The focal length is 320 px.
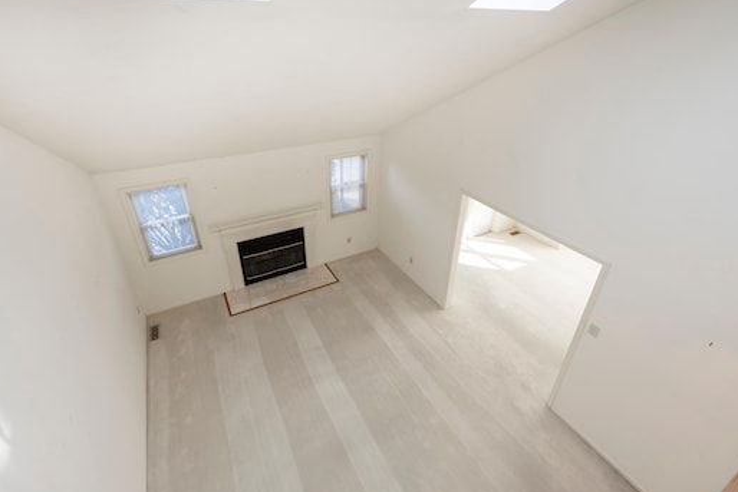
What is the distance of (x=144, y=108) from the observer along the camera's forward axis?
7.28ft

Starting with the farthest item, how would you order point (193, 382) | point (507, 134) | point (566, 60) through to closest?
point (193, 382)
point (507, 134)
point (566, 60)

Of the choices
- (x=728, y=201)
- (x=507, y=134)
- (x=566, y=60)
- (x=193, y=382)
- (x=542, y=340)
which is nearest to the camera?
(x=728, y=201)

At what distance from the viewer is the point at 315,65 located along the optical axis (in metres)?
2.17

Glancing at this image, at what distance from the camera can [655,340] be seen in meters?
2.71

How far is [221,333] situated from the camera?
4.58 m

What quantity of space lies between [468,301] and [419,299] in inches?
30.2

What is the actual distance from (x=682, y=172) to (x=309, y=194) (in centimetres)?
437

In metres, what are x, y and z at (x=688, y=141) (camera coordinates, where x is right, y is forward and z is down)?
(2.08, 2.17, -0.70)

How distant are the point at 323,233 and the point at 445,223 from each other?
7.46ft

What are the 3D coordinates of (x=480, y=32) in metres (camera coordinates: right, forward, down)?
(0.78, 2.20, -1.52)

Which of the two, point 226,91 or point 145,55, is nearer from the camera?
point 145,55

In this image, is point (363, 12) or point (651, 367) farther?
point (651, 367)

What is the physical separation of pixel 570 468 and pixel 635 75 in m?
3.45

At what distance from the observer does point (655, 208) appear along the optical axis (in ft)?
7.97

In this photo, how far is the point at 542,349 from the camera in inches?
177

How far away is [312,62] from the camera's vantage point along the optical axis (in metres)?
2.12

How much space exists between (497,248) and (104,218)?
6.65m

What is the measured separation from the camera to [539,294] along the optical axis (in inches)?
218

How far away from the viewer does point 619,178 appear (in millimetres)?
2557

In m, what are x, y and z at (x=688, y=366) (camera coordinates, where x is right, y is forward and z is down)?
(2.34, 2.57, 0.87)

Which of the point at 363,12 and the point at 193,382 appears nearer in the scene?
the point at 363,12

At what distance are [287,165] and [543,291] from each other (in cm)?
468
